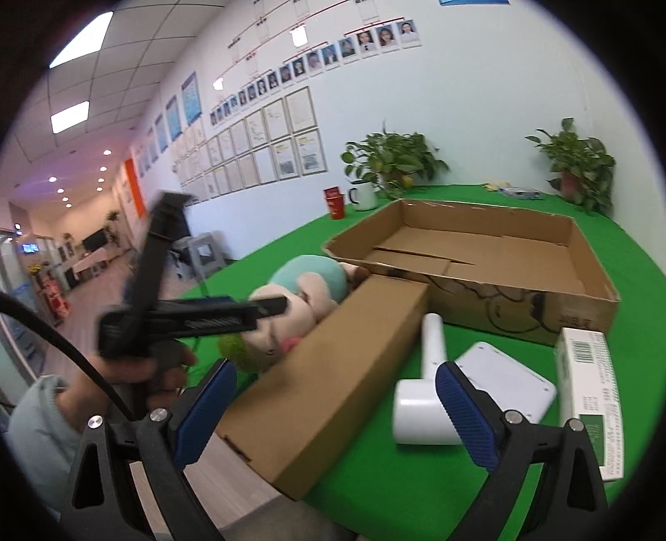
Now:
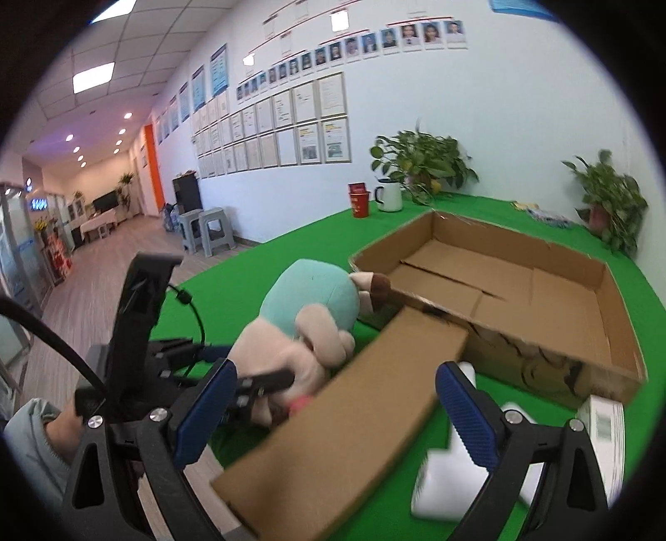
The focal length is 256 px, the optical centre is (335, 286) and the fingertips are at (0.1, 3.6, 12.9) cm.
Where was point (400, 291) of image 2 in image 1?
[364, 261]
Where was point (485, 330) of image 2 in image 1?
[443, 281]
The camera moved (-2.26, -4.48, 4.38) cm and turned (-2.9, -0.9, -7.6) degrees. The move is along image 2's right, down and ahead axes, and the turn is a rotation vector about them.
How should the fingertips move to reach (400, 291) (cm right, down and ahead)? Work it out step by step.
In image 1: (364, 261)
Lens distortion: small
Corrected for the turn = (364, 261) rotated by (2.9, 0.9, 7.6) degrees = (372, 252)
Parallax in y = 252 − 291 = -39 px
Pixels from centre = 252 − 286 = -34 px
Depth = (focal length × move down − pixels from centre × move ahead) / parallax = (256 × (-4.48) − (-34) × 4.38) / (-39) = (-1146.88 − (-148.92)) / (-39) = -997.96 / (-39) = 25.6 cm
Right of the camera = (x − centre x) × depth / focal length = (400 − 335) × 25.6 / 256 = 6.5 cm
Down from the camera = (y − centre y) × depth / focal length = (291 − 286) × 25.6 / 256 = 0.5 cm
Offset = (right, down, depth) − fingertips = (6.5, 0.5, 25.6) − (0.1, 3.6, 12.9) = (6.4, -3.1, 12.7) cm
Would closing now pinch that exact spot? no
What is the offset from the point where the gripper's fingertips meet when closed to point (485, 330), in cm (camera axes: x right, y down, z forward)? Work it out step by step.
In image 1: (443, 281)
Lens distortion: too large to triangulate
Estimated depth ≈ 21.0 cm
Right of the camera ≈ 14.2 cm
Down from the camera ≈ 4.2 cm
Offset = (right, down, depth) − fingertips = (14.2, 4.2, 21.0) − (0.1, 3.6, 12.9) = (14.1, 0.6, 8.1) cm
Would closing now pinch that exact spot? no
